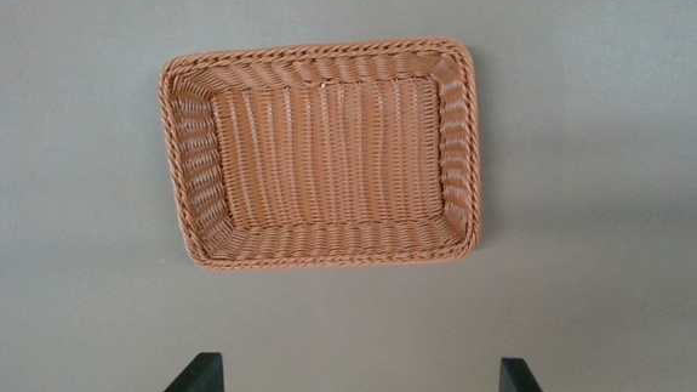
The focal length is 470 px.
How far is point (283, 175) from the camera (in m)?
0.587
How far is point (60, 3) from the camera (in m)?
0.555
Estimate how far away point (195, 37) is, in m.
0.559
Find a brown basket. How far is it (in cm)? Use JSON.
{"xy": [319, 154], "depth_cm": 58.0}
